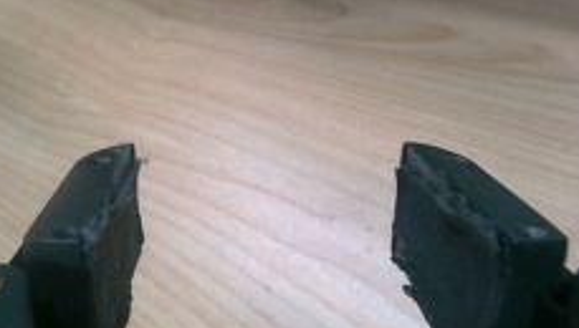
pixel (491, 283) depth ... 0.075 m.
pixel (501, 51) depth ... 0.223 m.
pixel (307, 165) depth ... 0.218 m.
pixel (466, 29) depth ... 0.233 m.
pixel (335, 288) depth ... 0.189 m.
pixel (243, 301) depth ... 0.195 m.
